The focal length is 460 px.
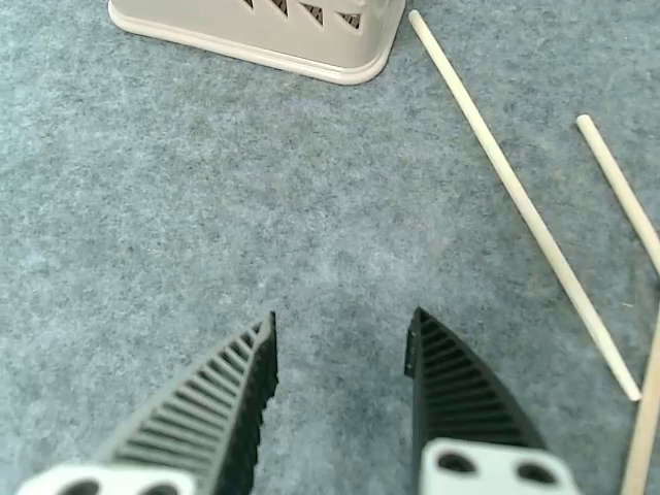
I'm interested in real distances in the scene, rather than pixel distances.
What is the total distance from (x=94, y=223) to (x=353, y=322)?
0.393 ft

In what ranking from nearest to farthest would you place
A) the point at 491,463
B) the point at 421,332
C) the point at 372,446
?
the point at 491,463, the point at 421,332, the point at 372,446

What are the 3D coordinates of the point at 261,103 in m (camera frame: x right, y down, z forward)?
(-0.032, -0.069, 0.224)

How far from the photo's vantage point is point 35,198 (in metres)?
0.21

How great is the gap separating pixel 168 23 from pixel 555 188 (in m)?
0.20

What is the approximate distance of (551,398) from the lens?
0.17m

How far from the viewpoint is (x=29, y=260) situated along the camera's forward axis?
19.7 centimetres

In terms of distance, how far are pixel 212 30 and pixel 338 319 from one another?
0.15 metres

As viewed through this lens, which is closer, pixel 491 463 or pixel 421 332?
pixel 491 463

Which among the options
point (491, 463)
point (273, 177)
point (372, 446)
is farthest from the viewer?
point (273, 177)

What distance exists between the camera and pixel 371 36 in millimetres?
210

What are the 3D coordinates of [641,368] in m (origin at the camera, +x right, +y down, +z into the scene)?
(0.117, 0.045, 0.174)

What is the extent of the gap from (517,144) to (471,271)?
0.217 feet

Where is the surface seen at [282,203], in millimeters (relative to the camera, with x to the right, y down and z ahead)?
(-20, -20, 204)

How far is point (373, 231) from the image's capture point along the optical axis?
198 mm

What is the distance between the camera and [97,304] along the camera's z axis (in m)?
0.19

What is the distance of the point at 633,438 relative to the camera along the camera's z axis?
0.16 metres

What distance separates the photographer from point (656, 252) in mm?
189

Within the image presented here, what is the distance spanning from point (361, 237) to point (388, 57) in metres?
0.10

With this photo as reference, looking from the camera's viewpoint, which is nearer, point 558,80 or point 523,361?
point 523,361

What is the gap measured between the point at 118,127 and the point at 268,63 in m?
0.08

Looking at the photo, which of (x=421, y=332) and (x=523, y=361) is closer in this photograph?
(x=421, y=332)

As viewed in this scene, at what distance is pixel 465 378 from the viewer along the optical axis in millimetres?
98
